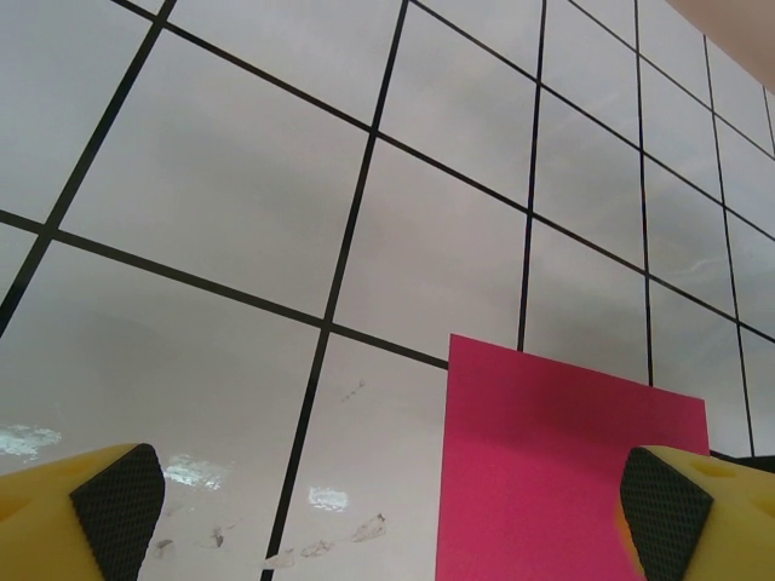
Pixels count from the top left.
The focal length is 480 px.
The red paper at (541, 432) lies roughly 6 inches from the fingertips.
